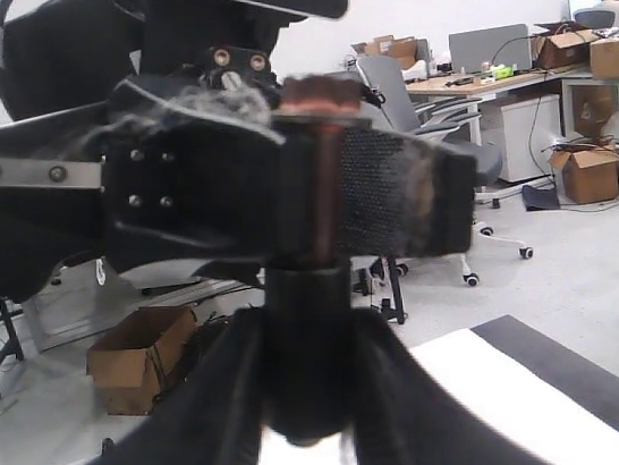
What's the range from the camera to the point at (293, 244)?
about 0.3 feet

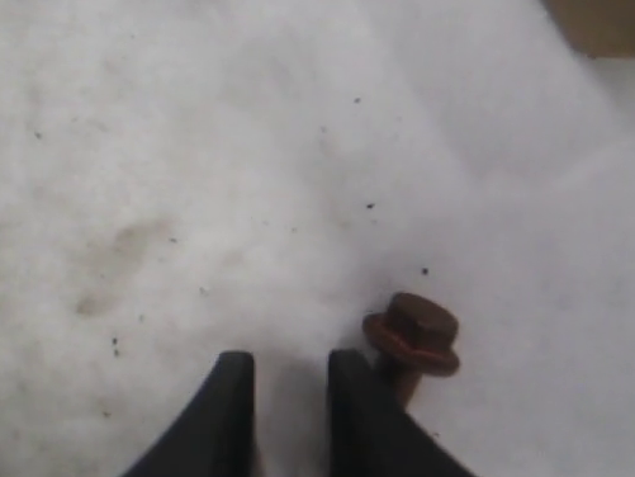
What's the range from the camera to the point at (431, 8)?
about 0.4 feet

